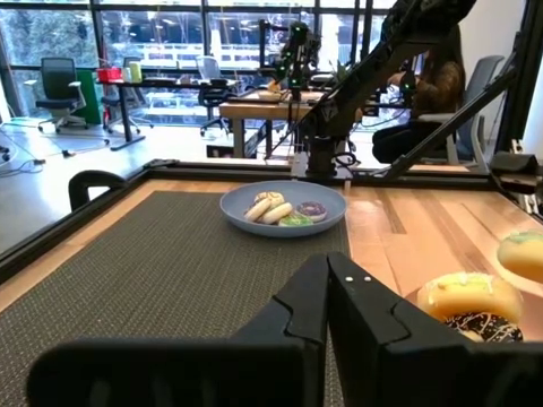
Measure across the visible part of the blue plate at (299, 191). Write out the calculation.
Physical span ≈ 19.6 cm
Edges: (221, 209), (345, 209)
Span in the image = 345 − 221 = 124 px
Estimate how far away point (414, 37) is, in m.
0.504
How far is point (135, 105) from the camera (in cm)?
454.2
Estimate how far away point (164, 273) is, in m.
0.437
